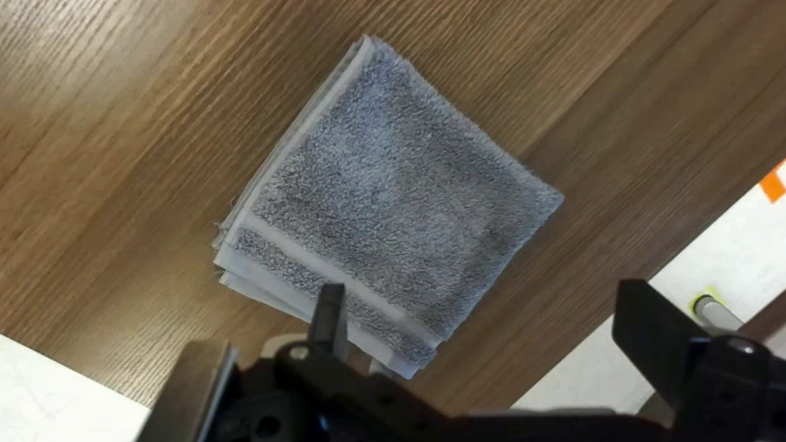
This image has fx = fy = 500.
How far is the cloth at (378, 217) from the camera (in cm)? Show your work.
Actual size ≈ 16.8 cm
Endpoints: (296, 317), (464, 115)
Size in the image = √((464 - 296)² + (317 - 115)²) = 263 px
Distance from the camera = focal length · actual size / size in the image = 500 · 16.8 / 263 = 31.9 cm
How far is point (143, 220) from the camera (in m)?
0.304
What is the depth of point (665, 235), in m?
0.374
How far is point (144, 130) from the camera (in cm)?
28.4
